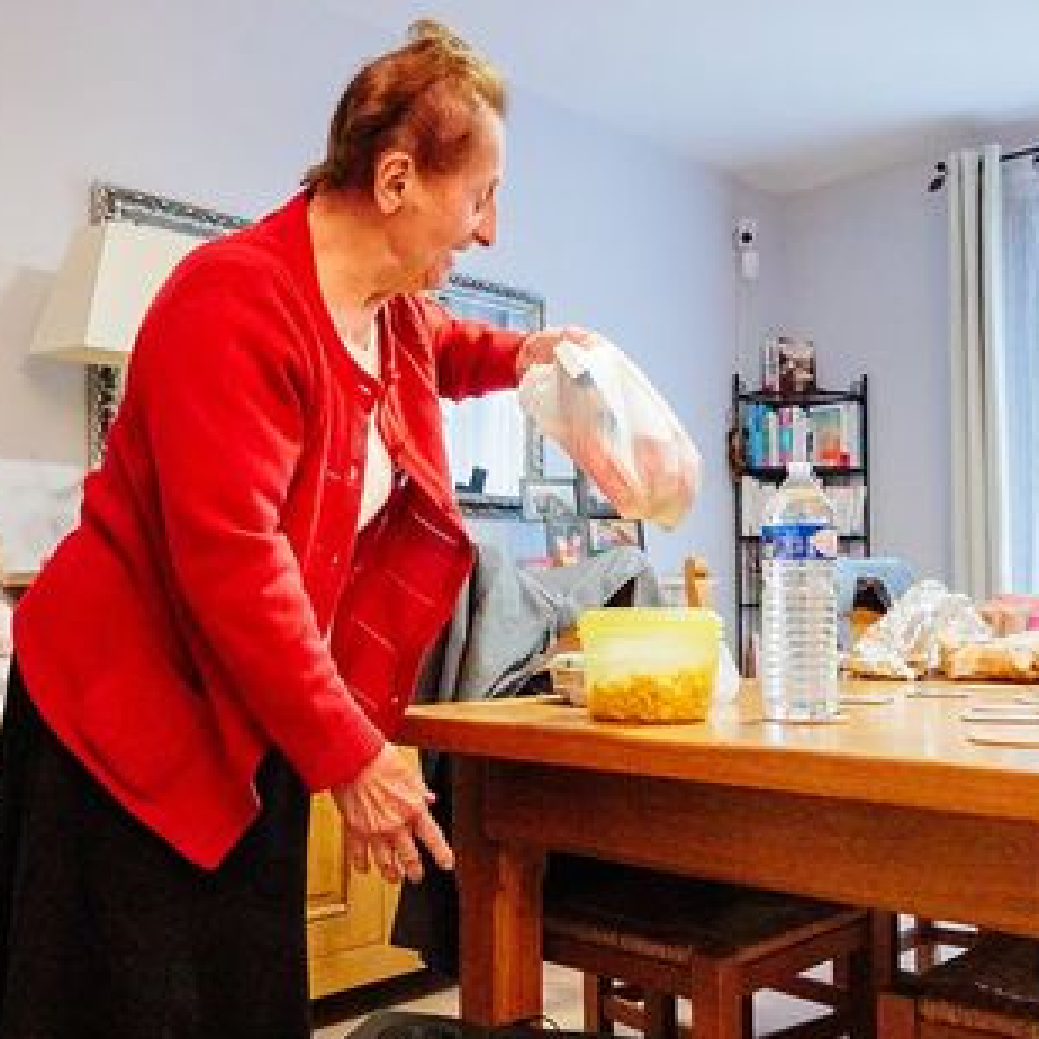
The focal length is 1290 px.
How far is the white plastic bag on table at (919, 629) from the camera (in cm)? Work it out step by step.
Opposite edges: (855, 674), (971, 599)
True span: about 21.0 cm
Span in the image = sqrt((971 - 855)^2 + (674 - 599)^2) = 138 px
Depth = focal length * true span / span in the image = 1290 * 21.0 / 138 = 196.3 cm
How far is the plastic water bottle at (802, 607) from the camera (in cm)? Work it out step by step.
Opposite edges: (799, 458), (797, 723)
True span: about 28.3 cm
Span in the image = sqrt((799 - 797)^2 + (723 - 458)^2) = 265 px
Depth = focal length * true span / span in the image = 1290 * 28.3 / 265 = 137.8 cm
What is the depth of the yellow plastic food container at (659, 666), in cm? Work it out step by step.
Opposite edges: (581, 667), (721, 668)
True span: about 14.4 cm
Span in the image = sqrt((721 - 581)^2 + (668 - 667)^2) = 140 px
Depth = focal length * true span / span in the image = 1290 * 14.4 / 140 = 132.7 cm
